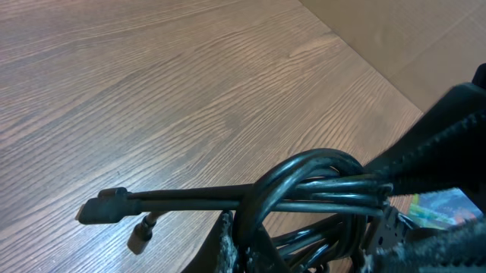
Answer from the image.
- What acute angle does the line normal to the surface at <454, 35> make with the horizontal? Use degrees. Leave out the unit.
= 1
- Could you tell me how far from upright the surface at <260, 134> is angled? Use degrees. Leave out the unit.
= 90
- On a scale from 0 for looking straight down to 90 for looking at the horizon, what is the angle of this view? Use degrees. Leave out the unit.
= 36
